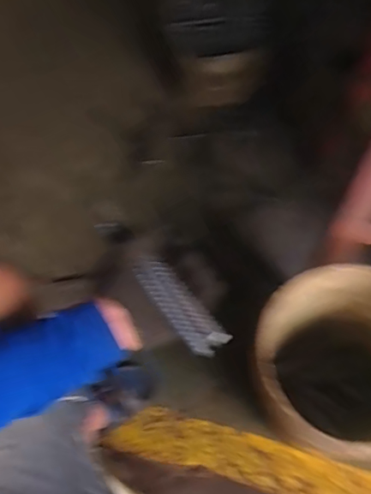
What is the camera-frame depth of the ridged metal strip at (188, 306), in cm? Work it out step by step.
Edges: (136, 259), (216, 350)
Physical size across the view ≈ 13.5 cm
Size in the image = √((216 − 136)² + (350 − 259)²) = 121 px
Focal length ≈ 510 px
Distance from the camera = focal length × physical size ÷ size in the image = 510 × 13.5 ÷ 121 = 56.9 cm
